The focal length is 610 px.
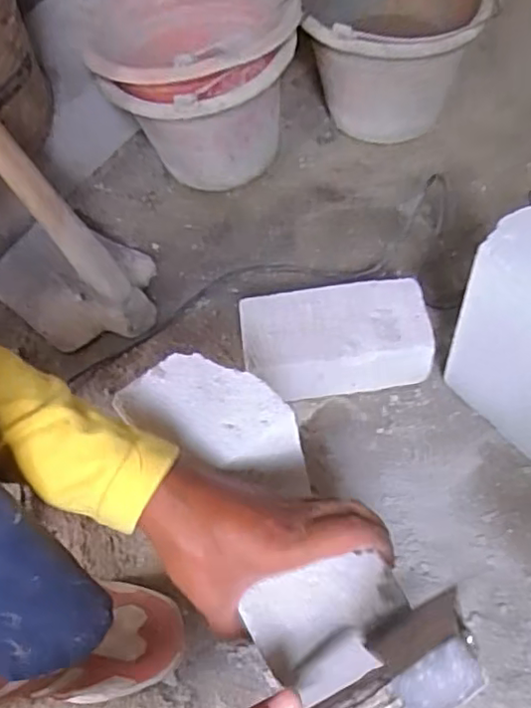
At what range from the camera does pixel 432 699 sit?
10.29 inches

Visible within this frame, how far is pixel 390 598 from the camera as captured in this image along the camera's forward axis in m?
0.36

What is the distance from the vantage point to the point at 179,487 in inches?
14.67

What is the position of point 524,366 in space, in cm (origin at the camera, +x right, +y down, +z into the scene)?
(24.1, 1.8, 54.7)

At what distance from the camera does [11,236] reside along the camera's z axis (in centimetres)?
89.6

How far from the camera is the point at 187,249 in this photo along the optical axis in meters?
0.85

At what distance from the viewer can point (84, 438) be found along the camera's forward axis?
0.36m

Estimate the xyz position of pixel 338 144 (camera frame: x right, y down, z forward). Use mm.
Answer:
(112, -281, 934)

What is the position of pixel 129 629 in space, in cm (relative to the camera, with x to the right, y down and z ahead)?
(-11.7, 24.8, 51.1)

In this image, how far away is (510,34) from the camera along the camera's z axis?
1004 millimetres

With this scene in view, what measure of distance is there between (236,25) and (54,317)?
0.45 meters

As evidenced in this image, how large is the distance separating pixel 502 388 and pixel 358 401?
15.9 cm

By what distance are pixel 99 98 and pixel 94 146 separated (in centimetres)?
8.2

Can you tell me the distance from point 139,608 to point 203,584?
7.63 inches

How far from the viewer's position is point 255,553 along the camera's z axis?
0.37 metres

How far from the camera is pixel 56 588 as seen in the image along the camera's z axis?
1.202 ft

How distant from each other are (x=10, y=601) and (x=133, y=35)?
83.4 centimetres

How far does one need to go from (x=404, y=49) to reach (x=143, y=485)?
0.64 metres
